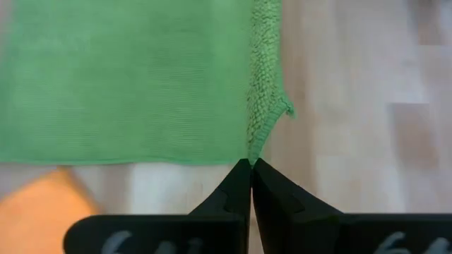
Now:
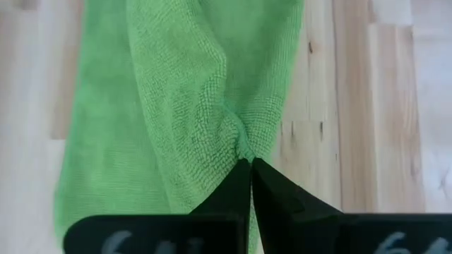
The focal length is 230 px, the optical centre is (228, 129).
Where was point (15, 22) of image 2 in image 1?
out of view
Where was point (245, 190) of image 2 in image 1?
on the gripper
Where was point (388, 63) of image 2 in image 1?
out of view
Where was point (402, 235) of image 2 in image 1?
on the gripper
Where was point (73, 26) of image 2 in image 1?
out of view
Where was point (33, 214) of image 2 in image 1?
out of view
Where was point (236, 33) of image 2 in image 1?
out of view
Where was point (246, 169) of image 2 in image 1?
on the gripper
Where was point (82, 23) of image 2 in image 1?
out of view
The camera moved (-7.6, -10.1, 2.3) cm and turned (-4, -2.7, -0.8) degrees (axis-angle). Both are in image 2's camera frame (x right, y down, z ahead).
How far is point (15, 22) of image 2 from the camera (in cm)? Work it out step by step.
Match in image 1: out of view, so can't triangulate
Depth by eye ≈ 20.3 cm
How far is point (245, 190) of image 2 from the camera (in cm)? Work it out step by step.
Match in image 1: it moves with the camera, so can't triangulate
Depth by eye ≈ 7.2 cm
